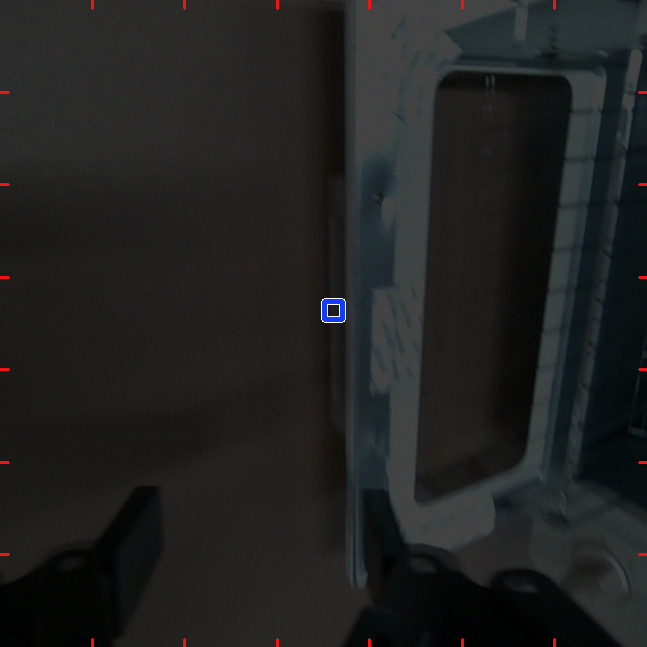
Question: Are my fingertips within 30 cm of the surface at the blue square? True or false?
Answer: true

